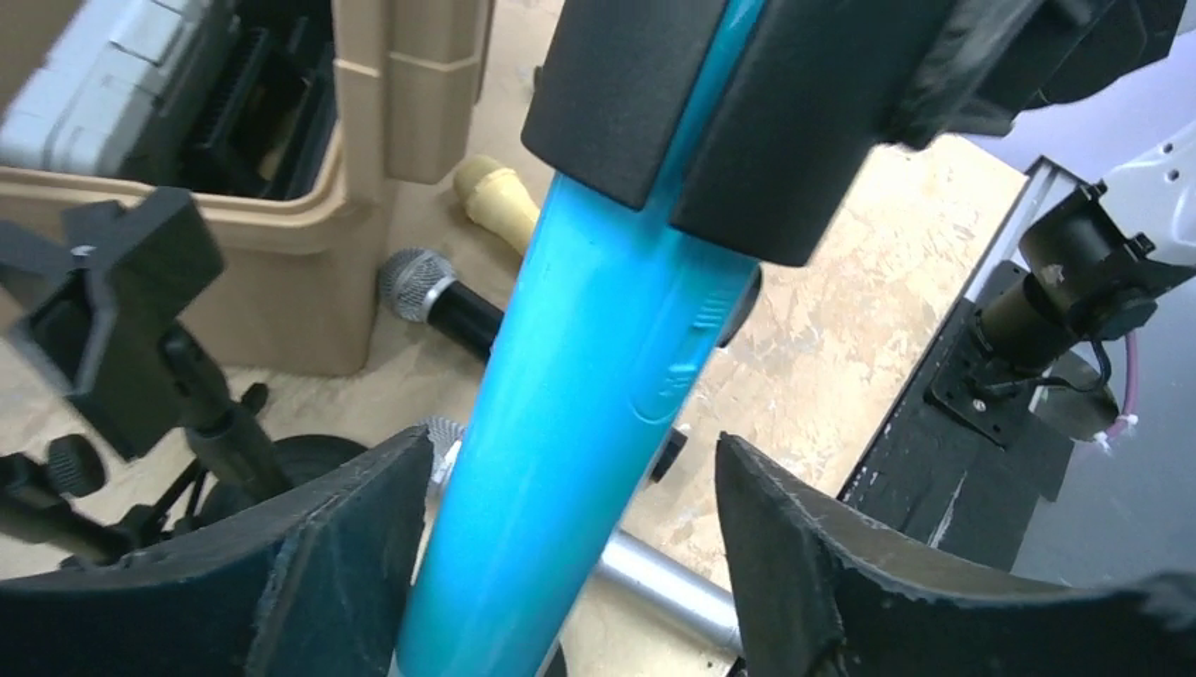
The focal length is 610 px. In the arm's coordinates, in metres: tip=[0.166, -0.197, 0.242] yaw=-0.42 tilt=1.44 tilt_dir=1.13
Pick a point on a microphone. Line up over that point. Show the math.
Microphone: at (425, 295)
Where the gripper would land: (574, 443)
Error right in the picture ≈ -0.082 m
Error up in the picture ≈ 0.184 m
Picture right, in the arm's axes = (cos(yaw), sin(yaw)) = (cos(-0.42), sin(-0.42)) = (0.913, -0.408)
Picture up, in the arm's axes = (-sin(yaw), cos(yaw)) = (0.408, 0.913)
Move = error right × picture right + error up × picture up = -0.082 × (0.913, -0.408) + 0.184 × (0.408, 0.913) = (0.000, 0.201) m
Goal = tip + move = (0.166, -0.197) + (0.000, 0.201) = (0.166, 0.004) m
Length of the move = √(0.000² + 0.201²) = 0.201 m
Lined up already (within 0.02 m)? 0.201 ≥ 0.02, so no
